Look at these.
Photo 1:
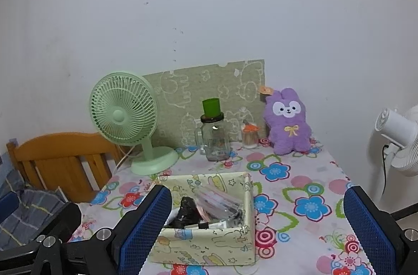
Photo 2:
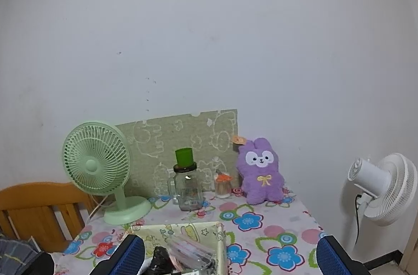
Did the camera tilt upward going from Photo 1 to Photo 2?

yes

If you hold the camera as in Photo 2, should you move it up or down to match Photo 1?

down

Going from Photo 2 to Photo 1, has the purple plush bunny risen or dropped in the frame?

risen

